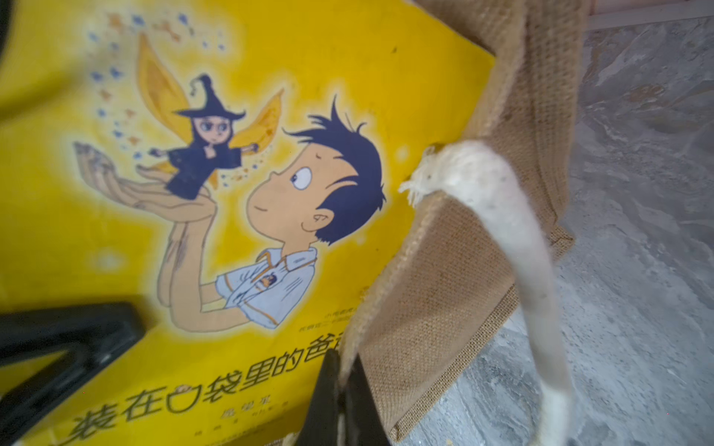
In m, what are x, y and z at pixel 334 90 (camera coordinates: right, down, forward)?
(-0.002, -0.032, 0.066)

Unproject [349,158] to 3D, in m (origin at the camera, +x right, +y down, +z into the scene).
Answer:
(0.002, -0.017, 0.073)

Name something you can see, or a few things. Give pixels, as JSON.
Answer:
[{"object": "white rope handle", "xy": [514, 240]}]

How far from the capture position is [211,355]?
8.6cm

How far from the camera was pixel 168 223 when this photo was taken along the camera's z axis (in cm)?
6.4

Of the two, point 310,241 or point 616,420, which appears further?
point 616,420

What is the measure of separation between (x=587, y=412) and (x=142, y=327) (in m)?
0.291

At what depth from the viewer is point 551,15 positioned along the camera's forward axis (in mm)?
60

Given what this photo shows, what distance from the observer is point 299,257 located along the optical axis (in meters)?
0.083

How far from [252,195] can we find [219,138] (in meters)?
0.016

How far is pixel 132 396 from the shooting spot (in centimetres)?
7.9

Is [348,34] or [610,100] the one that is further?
[610,100]

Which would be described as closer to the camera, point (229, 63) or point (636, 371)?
point (229, 63)

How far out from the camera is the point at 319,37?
0.059m

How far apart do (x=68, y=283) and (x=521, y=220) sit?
0.368 ft

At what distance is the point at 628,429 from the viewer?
0.176m

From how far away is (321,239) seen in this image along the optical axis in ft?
0.272

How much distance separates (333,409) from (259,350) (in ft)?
0.132
